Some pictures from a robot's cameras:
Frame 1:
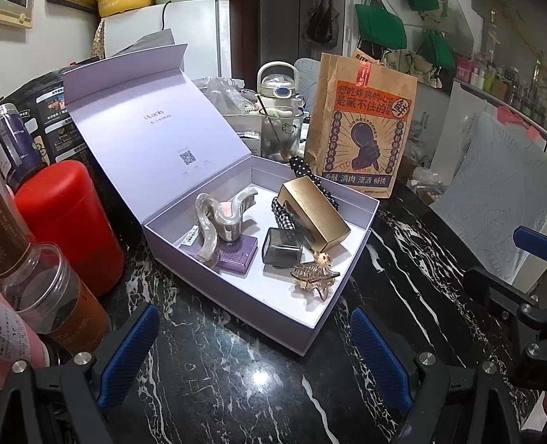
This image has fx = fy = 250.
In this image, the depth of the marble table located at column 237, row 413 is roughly 176 millimetres.
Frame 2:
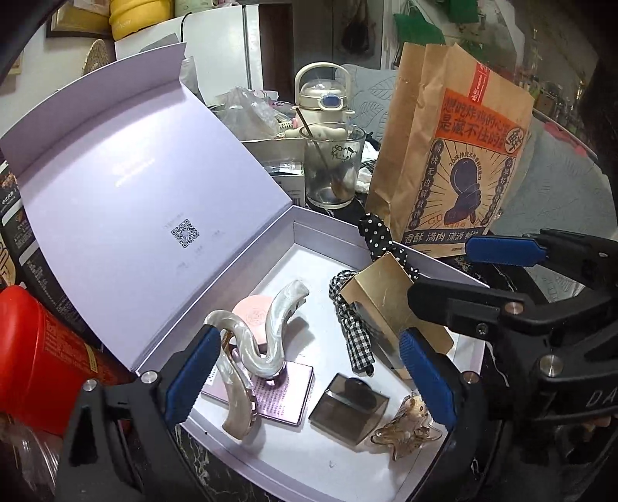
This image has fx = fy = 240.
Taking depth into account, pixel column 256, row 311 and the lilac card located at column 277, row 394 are 74 millimetres apart.
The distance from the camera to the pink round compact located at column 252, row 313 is 201 millimetres.
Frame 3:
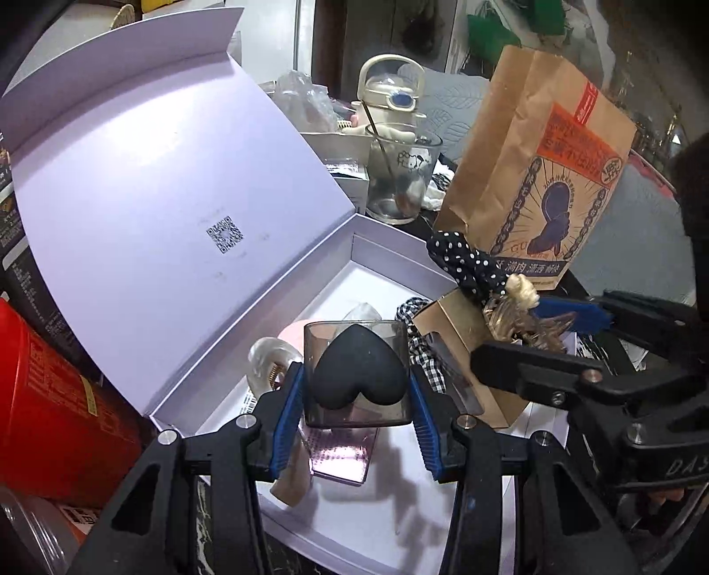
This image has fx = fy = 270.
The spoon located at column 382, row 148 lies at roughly 273 millimetres from the camera.
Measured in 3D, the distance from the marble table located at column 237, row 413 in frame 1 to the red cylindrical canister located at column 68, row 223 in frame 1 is 238 millimetres.
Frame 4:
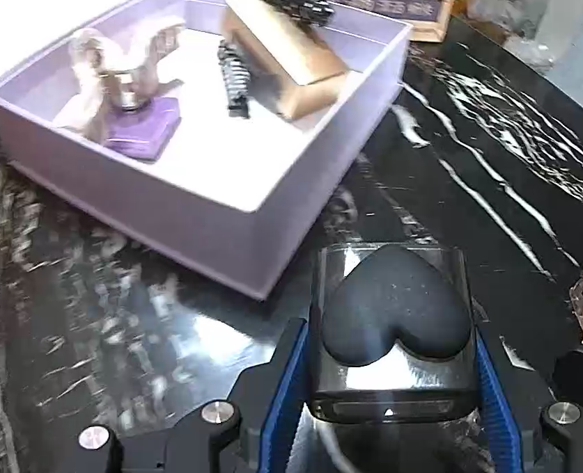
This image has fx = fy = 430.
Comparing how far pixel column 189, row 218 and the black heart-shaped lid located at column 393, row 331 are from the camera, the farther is pixel column 189, row 218.
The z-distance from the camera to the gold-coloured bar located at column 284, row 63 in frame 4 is 258 millimetres.
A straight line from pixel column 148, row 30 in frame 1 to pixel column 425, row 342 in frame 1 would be 1151 millimetres long.
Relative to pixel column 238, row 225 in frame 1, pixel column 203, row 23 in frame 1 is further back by 438 millimetres.
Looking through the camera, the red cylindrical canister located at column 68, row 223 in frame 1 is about 185 millimetres away.
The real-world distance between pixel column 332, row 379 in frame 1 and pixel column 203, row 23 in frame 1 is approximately 1114 millimetres.
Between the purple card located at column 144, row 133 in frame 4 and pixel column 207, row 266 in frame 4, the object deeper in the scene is the purple card located at column 144, row 133 in frame 4.
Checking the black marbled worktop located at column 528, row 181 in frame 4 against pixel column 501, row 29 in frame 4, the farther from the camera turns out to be pixel column 501, row 29 in frame 4.
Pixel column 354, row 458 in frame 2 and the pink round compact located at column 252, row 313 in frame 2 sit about 153 millimetres from each other.
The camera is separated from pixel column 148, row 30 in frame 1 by 658 millimetres.
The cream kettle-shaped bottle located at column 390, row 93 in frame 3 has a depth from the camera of 275 millimetres.
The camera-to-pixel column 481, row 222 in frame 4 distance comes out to 237 millimetres.
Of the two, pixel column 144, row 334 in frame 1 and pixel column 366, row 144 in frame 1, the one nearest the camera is pixel column 144, row 334 in frame 1.
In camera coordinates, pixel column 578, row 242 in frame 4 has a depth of 227 millimetres.
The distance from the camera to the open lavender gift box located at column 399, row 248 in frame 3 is 229 millimetres.
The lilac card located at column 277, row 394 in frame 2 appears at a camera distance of 161 millimetres.
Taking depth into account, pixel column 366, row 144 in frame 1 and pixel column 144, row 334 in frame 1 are 389 millimetres apart.
